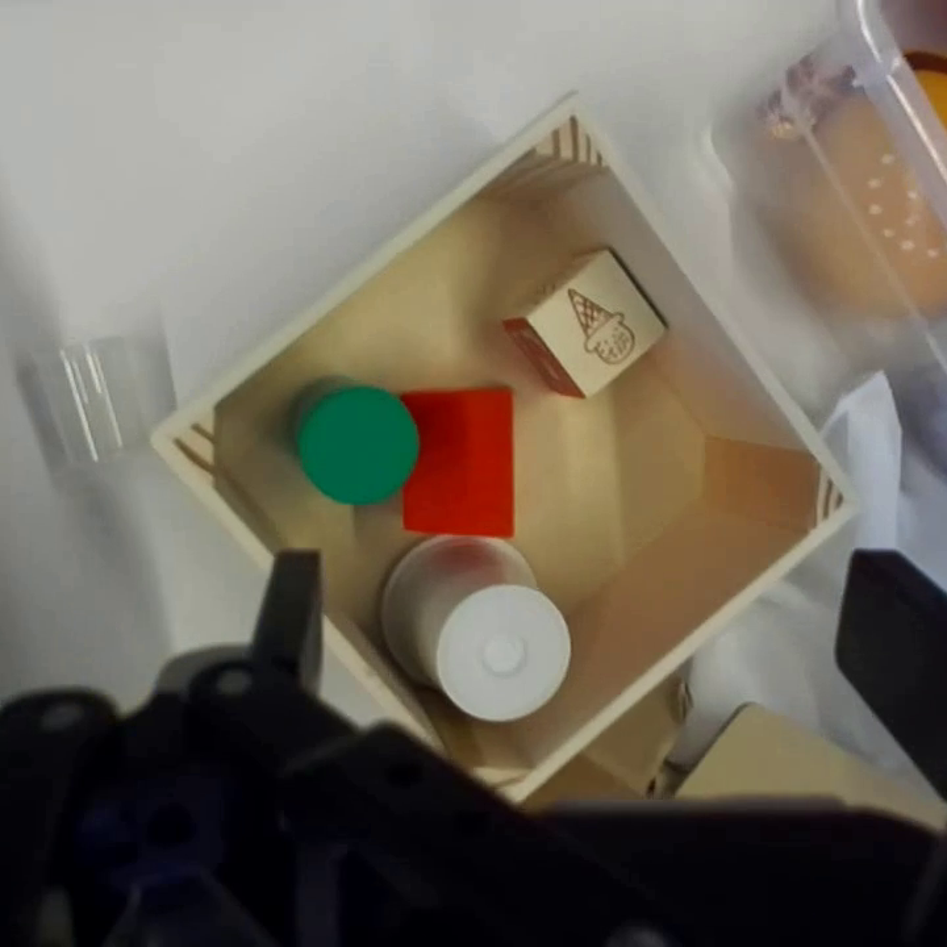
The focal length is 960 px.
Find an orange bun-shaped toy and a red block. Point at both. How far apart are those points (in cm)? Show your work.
Orange bun-shaped toy: at (877, 265), depth ≈ 25.7 cm
Red block: at (457, 495), depth ≈ 26.8 cm
Gap in the image plane ≈ 12.7 cm
Depth gap = 26.8 - 25.7 = 1.1 cm
Straight-line distance = √(gap in the image plane² + depth gap²) = √(12.7² + 1.1²) = 12.7 cm
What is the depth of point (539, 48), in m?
0.29
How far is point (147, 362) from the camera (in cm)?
28.6
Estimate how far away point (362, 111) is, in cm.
28.8
